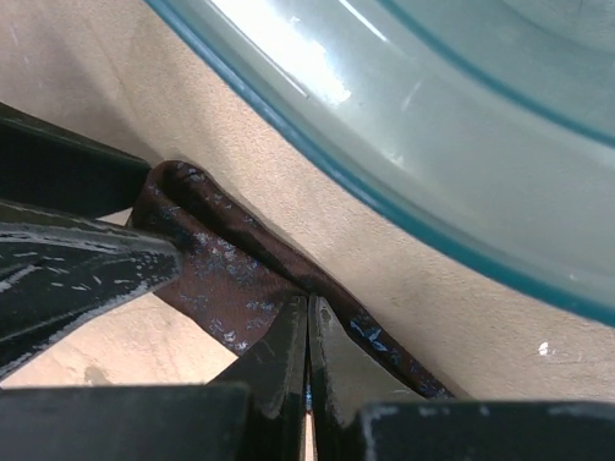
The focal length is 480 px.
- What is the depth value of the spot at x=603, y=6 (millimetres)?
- It's roughly 101mm from the lens.
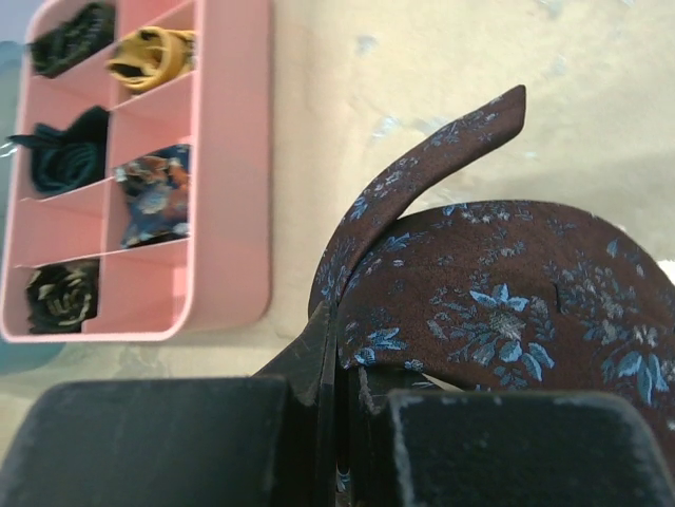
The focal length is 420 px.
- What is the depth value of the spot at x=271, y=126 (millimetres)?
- It's roughly 334mm from the lens.
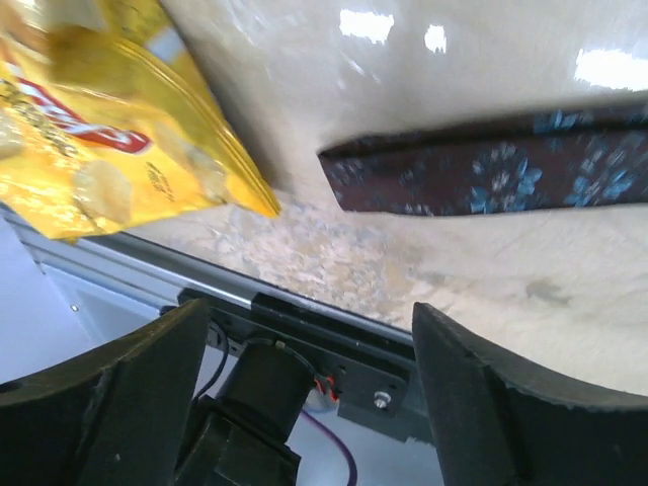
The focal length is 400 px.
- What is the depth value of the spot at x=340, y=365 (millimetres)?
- It's roughly 311mm from the lens.
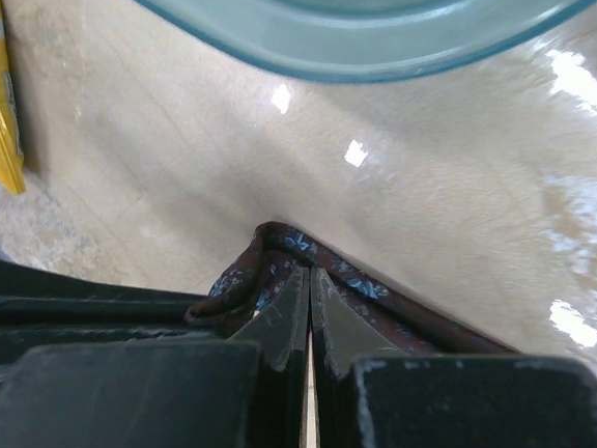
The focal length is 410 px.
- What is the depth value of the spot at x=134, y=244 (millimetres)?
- It's roughly 252mm from the lens.
